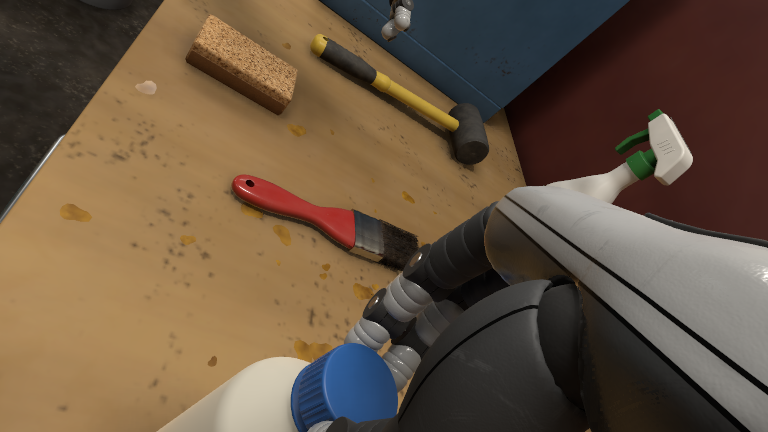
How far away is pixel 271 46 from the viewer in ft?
1.923

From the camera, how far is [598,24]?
768 millimetres

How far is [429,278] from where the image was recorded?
0.536 ft

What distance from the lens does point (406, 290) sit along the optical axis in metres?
0.168

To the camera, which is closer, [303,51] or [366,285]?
[366,285]

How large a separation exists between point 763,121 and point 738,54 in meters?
0.130

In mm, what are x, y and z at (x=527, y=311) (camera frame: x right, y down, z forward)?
(26, 17, 83)

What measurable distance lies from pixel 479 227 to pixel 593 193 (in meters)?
0.507

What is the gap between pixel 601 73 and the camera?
0.864 metres

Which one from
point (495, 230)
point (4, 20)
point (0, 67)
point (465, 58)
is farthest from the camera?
point (4, 20)

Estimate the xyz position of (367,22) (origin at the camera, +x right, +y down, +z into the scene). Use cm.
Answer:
(-2.7, -32.1, 76.6)

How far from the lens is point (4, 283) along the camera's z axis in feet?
0.895

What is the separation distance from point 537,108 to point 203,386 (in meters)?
0.864

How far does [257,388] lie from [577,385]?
13.6 centimetres

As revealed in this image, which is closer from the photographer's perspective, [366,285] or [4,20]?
[366,285]

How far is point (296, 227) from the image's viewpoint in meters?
0.447

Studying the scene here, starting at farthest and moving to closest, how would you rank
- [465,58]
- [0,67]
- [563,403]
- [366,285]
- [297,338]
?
[0,67], [465,58], [366,285], [297,338], [563,403]

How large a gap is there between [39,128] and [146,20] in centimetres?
66.7

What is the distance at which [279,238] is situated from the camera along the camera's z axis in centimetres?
42.6

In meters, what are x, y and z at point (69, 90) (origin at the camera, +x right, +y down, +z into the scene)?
(-0.895, -0.357, 1.313)

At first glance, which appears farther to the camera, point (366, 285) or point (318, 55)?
point (318, 55)

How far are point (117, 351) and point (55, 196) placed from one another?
118 millimetres

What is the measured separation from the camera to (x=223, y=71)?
47.6cm
